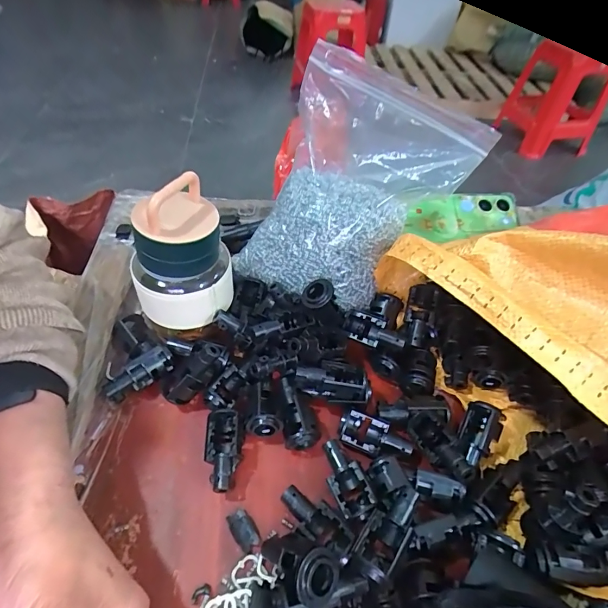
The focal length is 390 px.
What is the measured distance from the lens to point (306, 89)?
32.2cm

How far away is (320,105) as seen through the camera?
33.2 centimetres

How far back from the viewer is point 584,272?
0.786ft

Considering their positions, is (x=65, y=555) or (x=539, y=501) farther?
(x=539, y=501)

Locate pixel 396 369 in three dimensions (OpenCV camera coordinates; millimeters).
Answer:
(75, 54, 317)

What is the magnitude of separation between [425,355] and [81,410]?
0.879 ft

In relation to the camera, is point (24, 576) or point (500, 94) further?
point (500, 94)

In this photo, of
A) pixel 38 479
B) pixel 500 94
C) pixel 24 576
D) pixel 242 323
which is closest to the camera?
pixel 24 576

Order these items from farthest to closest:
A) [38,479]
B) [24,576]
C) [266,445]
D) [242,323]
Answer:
[242,323]
[266,445]
[38,479]
[24,576]

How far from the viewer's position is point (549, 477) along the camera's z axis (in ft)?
0.862

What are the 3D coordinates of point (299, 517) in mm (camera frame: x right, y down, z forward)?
(-3, 134, 245)

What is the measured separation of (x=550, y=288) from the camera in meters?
0.255

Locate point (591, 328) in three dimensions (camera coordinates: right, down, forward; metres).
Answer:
(0.182, 0.015, 0.246)

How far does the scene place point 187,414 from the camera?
0.300 metres

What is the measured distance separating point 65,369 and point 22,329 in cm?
3.5

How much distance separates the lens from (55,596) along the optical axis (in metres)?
0.166

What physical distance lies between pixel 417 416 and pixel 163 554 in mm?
191

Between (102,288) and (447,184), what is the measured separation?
317mm

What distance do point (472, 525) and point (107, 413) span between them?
0.877ft

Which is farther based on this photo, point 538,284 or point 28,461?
point 538,284

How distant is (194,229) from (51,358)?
120 millimetres

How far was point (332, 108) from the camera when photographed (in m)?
0.331

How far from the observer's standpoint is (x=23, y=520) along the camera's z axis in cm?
18.3
